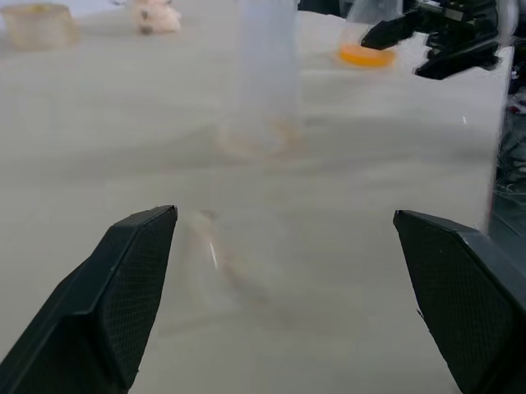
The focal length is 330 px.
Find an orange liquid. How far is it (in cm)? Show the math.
Pixel: (386, 59)
Edge pixels: (339, 52), (392, 61)
Size in the image = √((392 − 339)² + (61 − 52)²) = 54 px
Actual size ≈ 8.9 cm
Depth = focal length × actual size / size in the image = 330 × 8.9 / 54 = 54.4 cm
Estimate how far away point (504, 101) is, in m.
0.418
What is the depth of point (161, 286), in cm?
8.5
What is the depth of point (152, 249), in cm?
7.9
